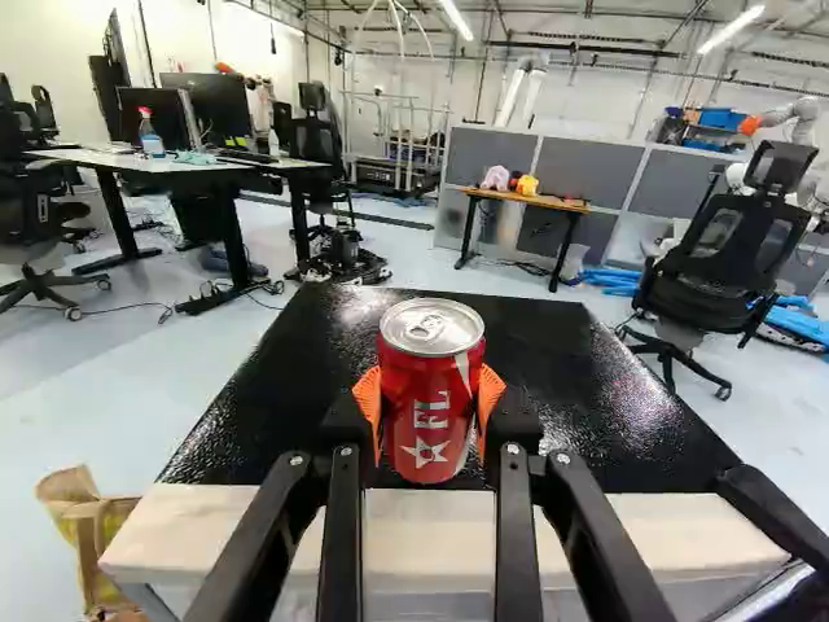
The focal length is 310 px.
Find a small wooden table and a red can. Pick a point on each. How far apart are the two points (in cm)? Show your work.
Small wooden table: pixel (525, 198), depth ~ 239.8 cm
Red can: pixel (430, 376), depth ~ 15.4 cm
Difference in the image plane ~ 125.1 cm
Depth difference = 239.8 - 15.4 = 224.4 cm
Total distance = sqrt(difference in the image plane**2 + depth difference**2) = sqrt(125.1**2 + 224.4**2) = 256.9 cm
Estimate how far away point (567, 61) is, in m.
6.184
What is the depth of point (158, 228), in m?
3.058
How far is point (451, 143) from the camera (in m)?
2.939
